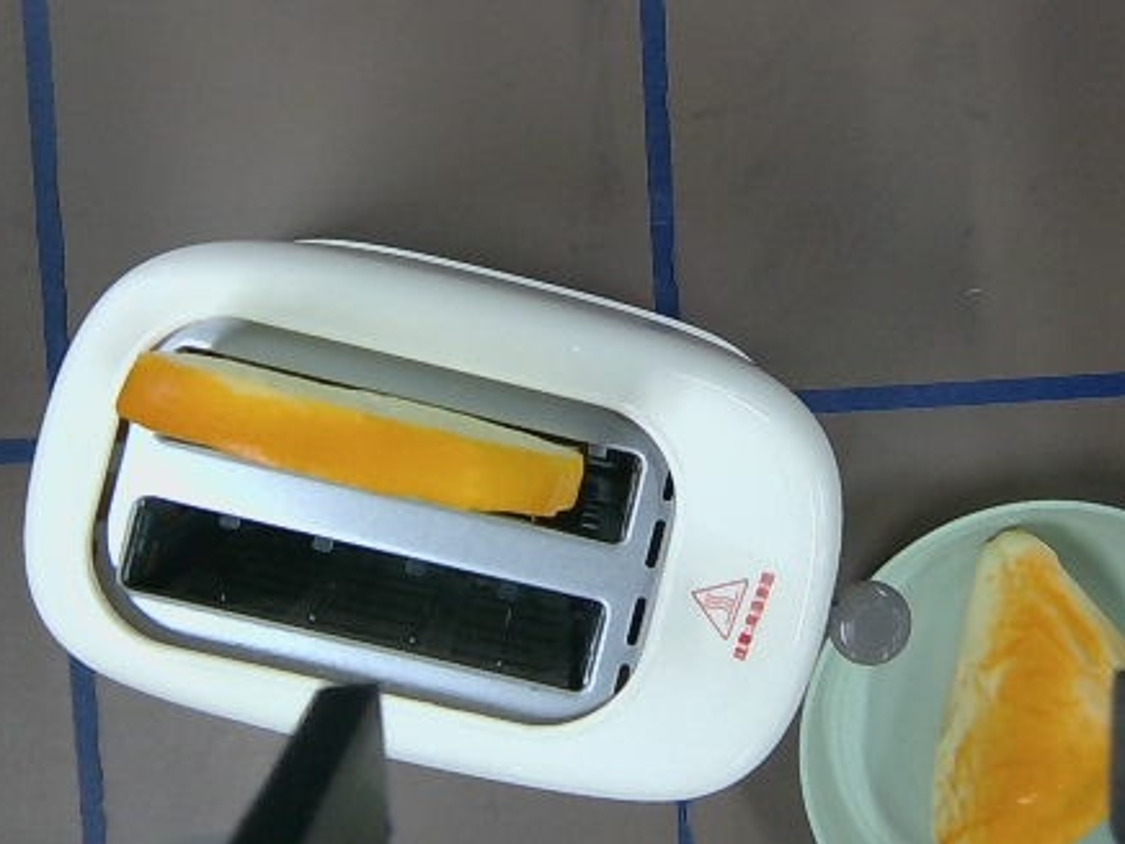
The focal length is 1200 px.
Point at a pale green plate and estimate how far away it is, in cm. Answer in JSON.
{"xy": [870, 721], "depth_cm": 49.9}
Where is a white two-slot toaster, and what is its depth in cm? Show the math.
Pixel: (612, 649)
Opposite edges: (44, 419), (827, 606)
Apparent span = √((827 - 44)² + (606 - 419)²) = 805 px
Real span ≈ 21.9 cm
Depth = focal length · real span / apparent span = 1200 · 21.9 / 805 = 32.6 cm
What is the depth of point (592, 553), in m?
0.331
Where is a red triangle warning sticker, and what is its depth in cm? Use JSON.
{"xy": [723, 602], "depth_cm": 32.8}
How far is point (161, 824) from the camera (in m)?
0.497
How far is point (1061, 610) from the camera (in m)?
0.463
